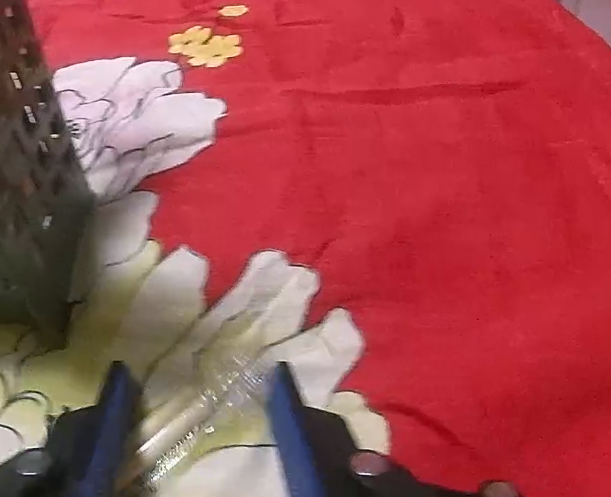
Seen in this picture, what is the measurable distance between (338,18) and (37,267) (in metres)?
0.197

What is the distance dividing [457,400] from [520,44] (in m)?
0.203

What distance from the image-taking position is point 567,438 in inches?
4.00

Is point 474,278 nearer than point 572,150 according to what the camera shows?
Yes

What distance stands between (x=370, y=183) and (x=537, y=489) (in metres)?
0.107

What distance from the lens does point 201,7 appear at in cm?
24.3

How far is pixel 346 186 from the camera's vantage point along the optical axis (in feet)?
0.496

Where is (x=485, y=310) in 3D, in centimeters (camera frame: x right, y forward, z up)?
(5.2, 12.3, -1.7)

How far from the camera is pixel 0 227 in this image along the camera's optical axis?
93mm

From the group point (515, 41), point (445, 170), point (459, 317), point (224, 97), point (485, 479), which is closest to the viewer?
point (485, 479)

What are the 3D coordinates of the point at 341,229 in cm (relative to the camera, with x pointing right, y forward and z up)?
(1.1, 14.0, 0.6)

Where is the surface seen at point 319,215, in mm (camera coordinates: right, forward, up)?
(5, 144, 10)

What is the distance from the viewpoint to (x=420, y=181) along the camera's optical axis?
15.3 centimetres

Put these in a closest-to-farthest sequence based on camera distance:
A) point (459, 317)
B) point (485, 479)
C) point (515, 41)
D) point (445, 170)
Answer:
point (485, 479), point (459, 317), point (445, 170), point (515, 41)

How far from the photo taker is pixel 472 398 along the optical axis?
0.108 m

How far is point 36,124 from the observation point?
0.114 meters

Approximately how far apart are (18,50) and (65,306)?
0.079 metres

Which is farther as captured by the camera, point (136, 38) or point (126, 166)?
point (136, 38)

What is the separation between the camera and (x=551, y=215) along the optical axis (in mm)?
144

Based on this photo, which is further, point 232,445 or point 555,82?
point 555,82

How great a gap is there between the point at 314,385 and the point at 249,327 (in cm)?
2.4

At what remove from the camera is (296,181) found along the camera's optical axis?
0.152m
